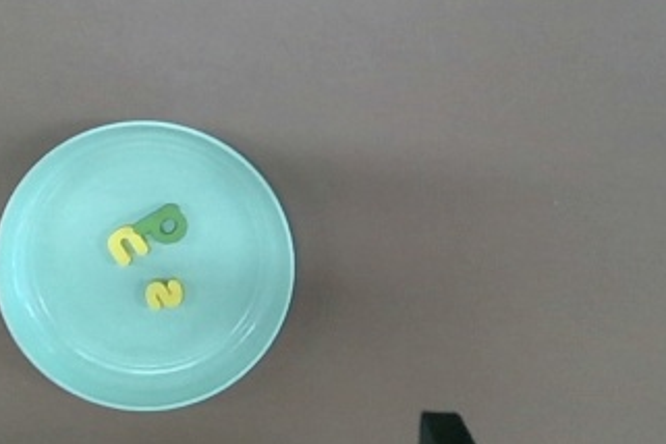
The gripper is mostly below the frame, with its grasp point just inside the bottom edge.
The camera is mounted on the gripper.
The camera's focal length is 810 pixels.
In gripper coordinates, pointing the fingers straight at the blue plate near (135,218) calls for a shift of 0.059 metres to the left and 0.039 metres down.
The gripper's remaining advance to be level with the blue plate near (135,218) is 0.386 metres.
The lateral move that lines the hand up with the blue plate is 0.059 metres to the left.
